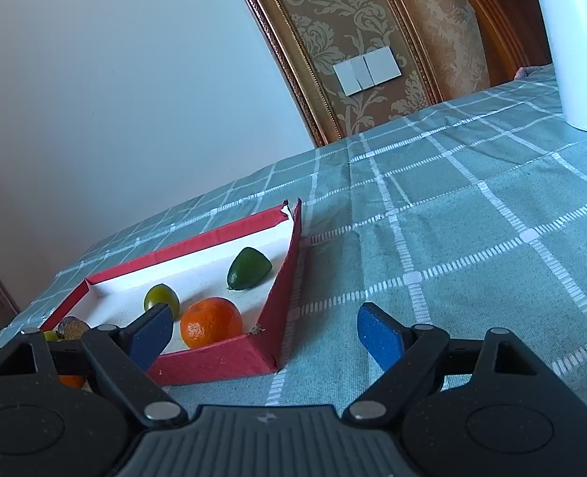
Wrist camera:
Question: Is the camera closer to the point at x=377, y=369 than to the point at x=507, y=107?
Answer: yes

Question: Which object has the greater depth, the point at x=484, y=364 or the point at x=17, y=102? Reply in plain English.
Answer: In terms of distance to the camera, between the point at x=484, y=364 and the point at x=17, y=102 the larger belongs to the point at x=17, y=102.

Question: Of the point at x=460, y=6 and the point at x=544, y=218, which lies nearer to the camera? Reply in plain English.
Answer: Of the point at x=460, y=6 and the point at x=544, y=218, the shallower in depth is the point at x=544, y=218.

